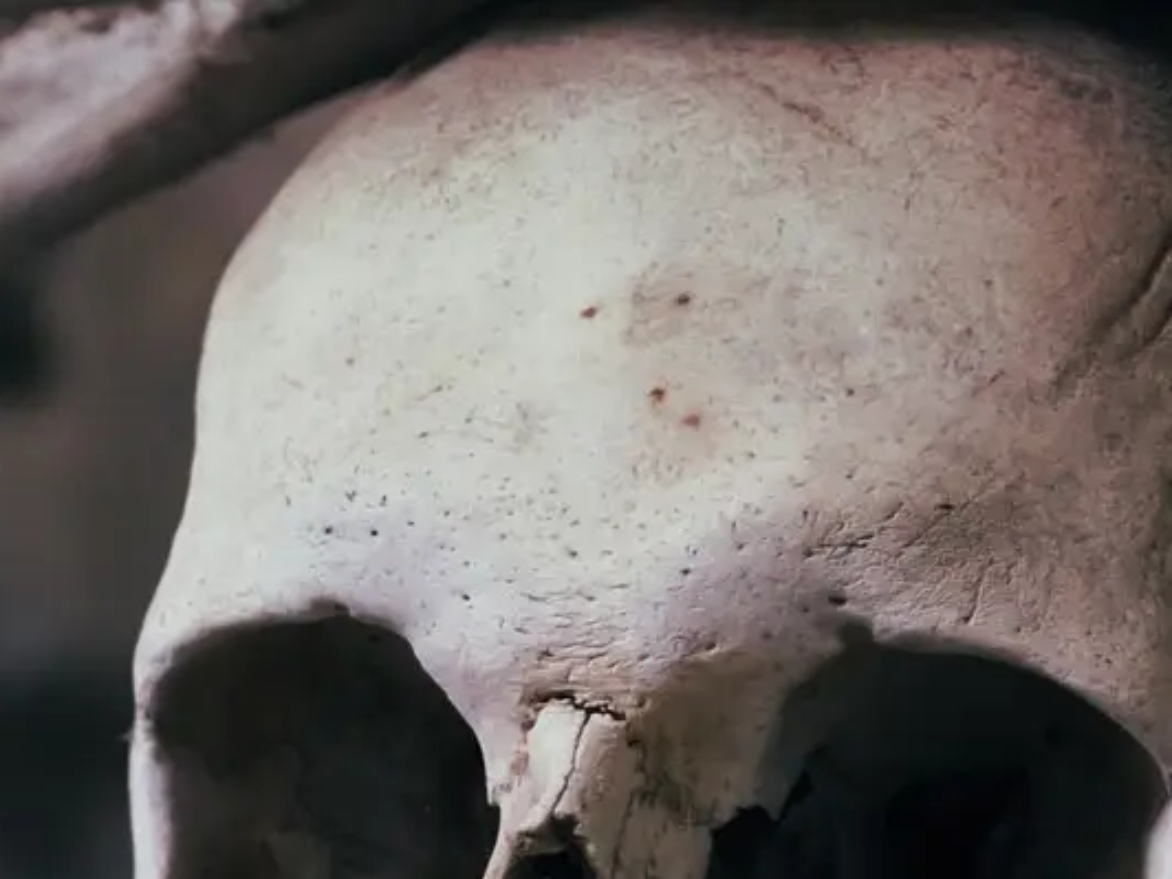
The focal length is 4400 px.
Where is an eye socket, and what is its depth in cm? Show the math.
Location: (943, 855)
Edges: (712, 851), (1140, 866)
Apparent size = sqrt((1140 - 712)^2 + (866 - 851)^2) = 428 px
Actual size ≈ 3.8 cm
Depth = focal length * actual size / apparent size = 4400 * 3.8 / 428 = 39.1 cm
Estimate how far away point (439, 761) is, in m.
0.417
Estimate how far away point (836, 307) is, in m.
0.374
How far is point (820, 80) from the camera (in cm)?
38.5
